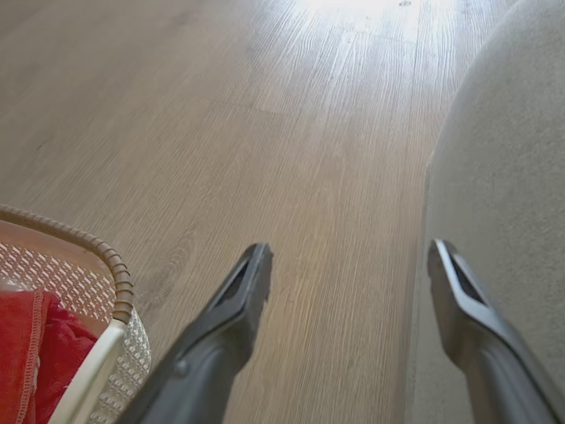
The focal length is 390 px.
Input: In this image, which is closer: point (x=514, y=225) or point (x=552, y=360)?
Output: point (x=552, y=360)
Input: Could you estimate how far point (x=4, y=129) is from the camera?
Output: 63 centimetres
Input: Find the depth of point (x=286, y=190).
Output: 55 centimetres
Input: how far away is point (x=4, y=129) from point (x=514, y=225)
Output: 70 centimetres
